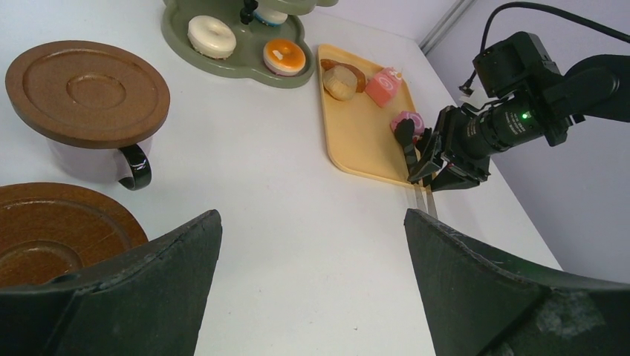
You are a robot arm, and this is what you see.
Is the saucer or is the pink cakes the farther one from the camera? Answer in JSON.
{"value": "pink cakes"}
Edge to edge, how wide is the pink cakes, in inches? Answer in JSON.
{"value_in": 2.2}
